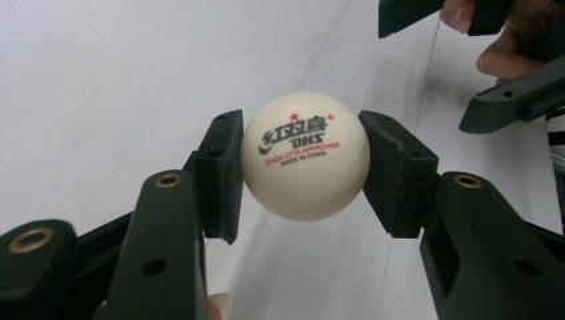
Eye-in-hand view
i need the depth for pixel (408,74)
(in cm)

~25.2 cm.

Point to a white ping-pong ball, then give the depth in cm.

(304,155), 7.1 cm

